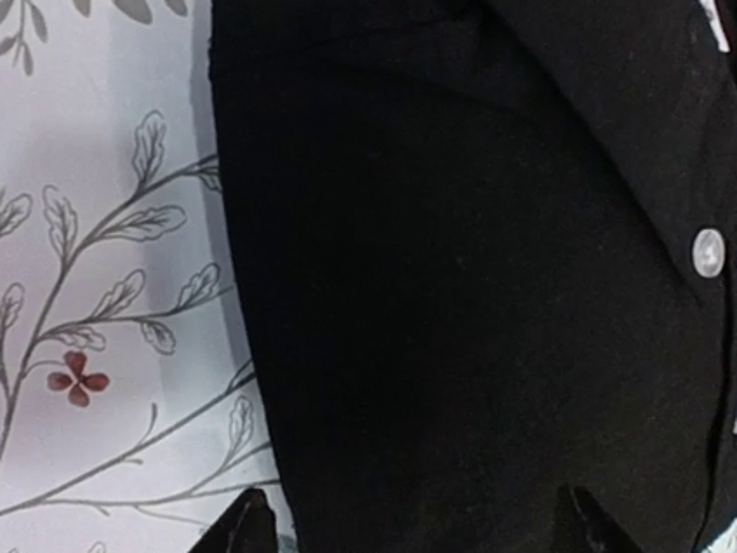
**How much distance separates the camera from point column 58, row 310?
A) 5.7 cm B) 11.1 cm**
B

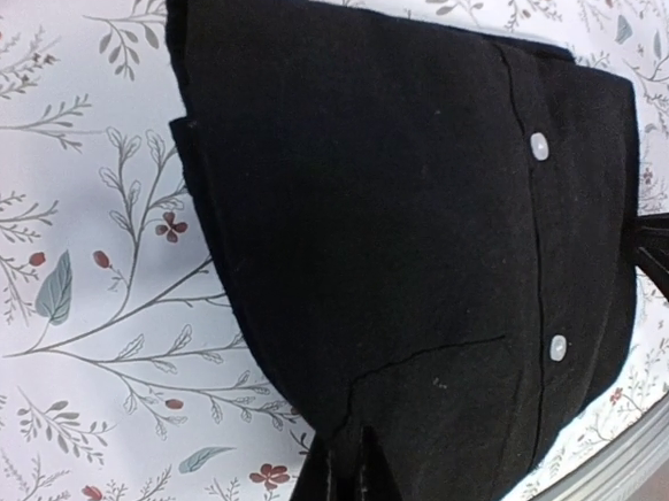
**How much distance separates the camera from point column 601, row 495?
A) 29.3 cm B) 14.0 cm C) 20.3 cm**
A

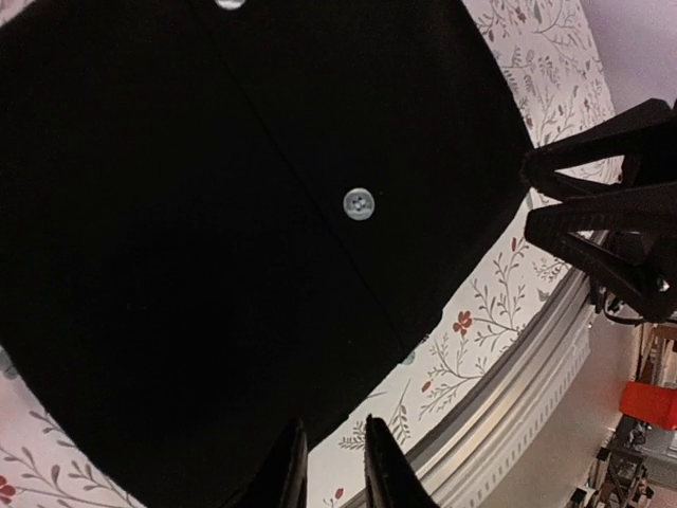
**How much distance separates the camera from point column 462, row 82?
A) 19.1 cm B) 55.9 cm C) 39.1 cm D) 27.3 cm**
A

